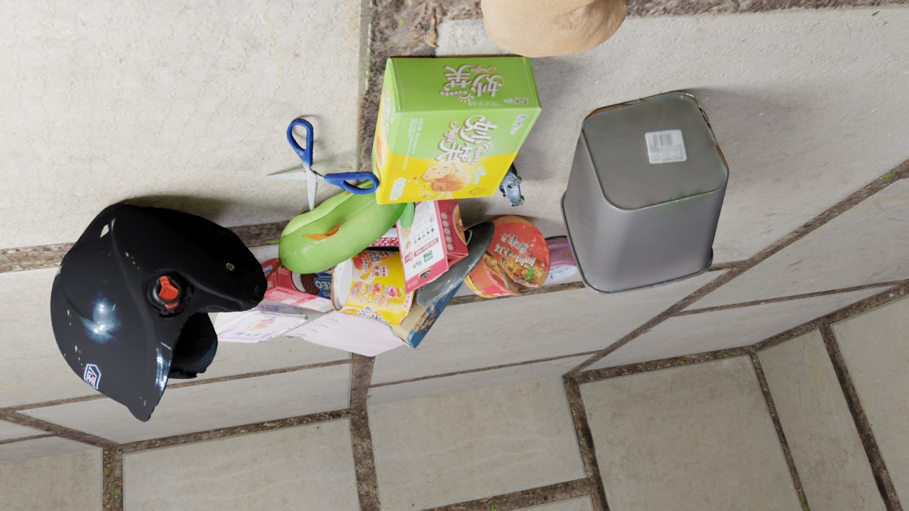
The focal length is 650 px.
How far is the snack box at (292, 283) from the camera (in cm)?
118.2
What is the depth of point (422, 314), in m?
1.21
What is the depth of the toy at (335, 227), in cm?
89.9
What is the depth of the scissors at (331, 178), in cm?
78.4
